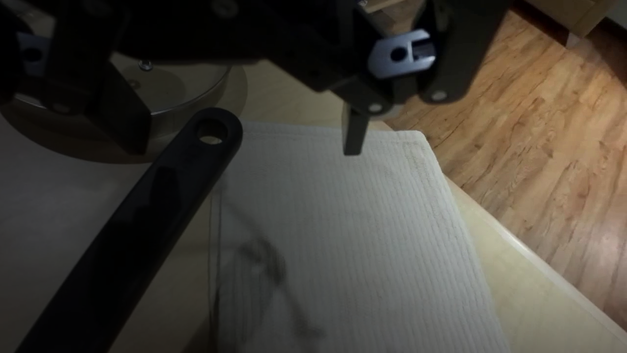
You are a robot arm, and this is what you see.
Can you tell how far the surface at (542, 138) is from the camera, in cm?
about 176.4 centimetres

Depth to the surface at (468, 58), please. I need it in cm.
about 9.2 centimetres

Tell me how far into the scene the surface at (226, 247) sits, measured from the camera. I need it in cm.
about 25.5 centimetres

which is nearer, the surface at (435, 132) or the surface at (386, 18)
the surface at (435, 132)

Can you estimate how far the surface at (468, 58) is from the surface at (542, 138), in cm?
about 200.6 centimetres

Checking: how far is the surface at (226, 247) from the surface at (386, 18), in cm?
about 183.8 centimetres

